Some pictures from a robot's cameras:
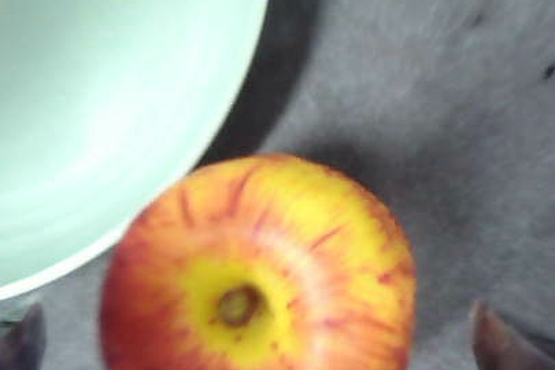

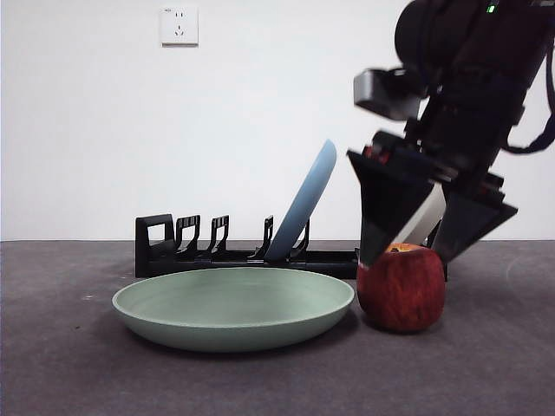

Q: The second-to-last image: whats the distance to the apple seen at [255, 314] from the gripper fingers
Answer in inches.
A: The apple seen at [255, 314] is 0.4 inches away.
